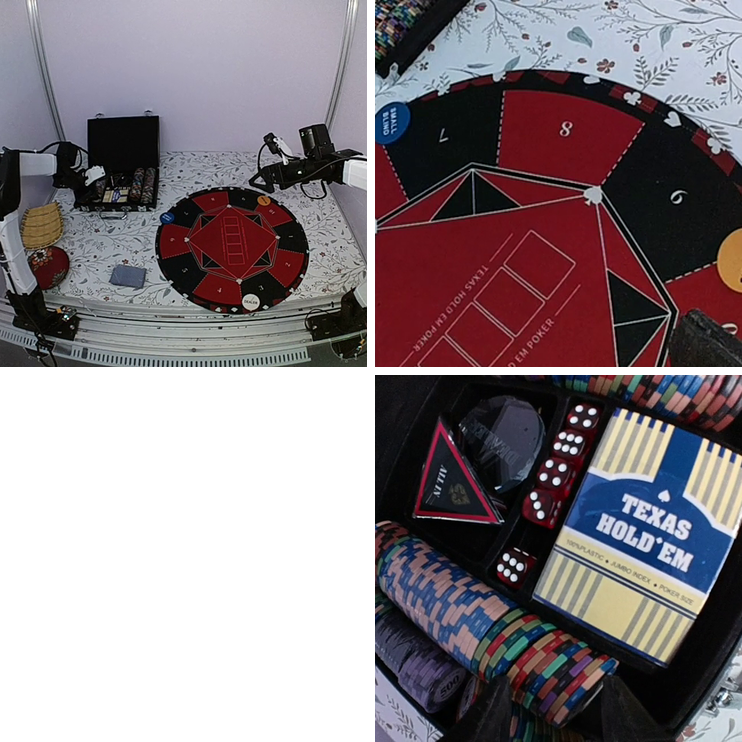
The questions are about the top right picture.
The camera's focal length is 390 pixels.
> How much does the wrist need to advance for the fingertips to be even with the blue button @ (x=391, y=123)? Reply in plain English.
About 0.303 meters along the axis.
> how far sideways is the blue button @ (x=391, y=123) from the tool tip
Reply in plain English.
0.117 meters to the left, roughly.
